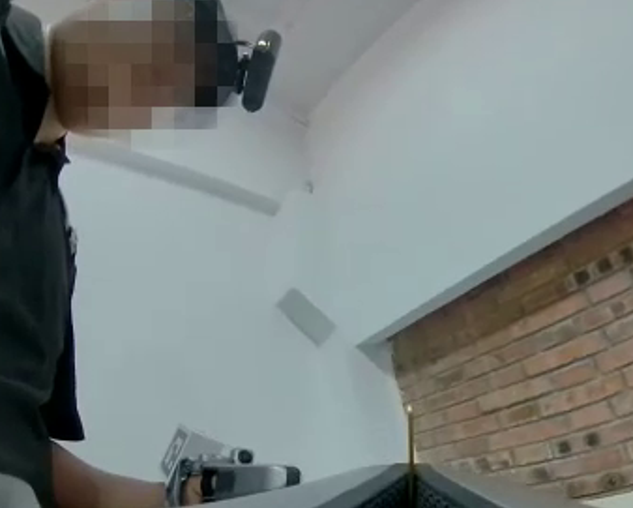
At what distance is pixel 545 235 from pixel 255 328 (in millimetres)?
974

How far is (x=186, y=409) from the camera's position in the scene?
2.550ft

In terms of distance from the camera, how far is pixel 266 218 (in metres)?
1.435

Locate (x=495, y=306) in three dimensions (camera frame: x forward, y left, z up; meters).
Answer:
(0.730, -0.528, -0.138)

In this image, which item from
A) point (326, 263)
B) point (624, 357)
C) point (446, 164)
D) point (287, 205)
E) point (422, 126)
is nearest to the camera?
point (624, 357)

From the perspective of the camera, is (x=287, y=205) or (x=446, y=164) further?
(x=287, y=205)

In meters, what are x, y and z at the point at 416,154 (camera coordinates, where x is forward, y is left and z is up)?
(1.034, -0.347, 0.383)

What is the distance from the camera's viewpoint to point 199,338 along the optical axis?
37.23 inches

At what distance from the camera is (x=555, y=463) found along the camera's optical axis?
40.9 cm

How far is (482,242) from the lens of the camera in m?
0.688

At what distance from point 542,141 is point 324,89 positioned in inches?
69.66

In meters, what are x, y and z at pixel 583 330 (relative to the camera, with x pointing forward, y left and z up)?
(0.487, -0.658, -0.158)

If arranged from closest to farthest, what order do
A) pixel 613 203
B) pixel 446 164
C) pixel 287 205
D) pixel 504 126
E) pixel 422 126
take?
pixel 613 203, pixel 504 126, pixel 446 164, pixel 422 126, pixel 287 205

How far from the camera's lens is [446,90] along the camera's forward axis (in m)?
1.032

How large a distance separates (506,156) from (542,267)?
34.1cm

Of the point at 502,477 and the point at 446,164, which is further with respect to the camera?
the point at 446,164

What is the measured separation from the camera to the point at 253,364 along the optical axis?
0.952 meters

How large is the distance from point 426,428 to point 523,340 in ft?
1.506

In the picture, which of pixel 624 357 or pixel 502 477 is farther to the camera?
pixel 502 477

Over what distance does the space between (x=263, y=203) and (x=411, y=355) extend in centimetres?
98.3

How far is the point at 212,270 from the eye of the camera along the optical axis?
1140 mm

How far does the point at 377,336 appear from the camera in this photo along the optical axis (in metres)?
0.947

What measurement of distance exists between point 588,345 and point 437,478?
746 mm
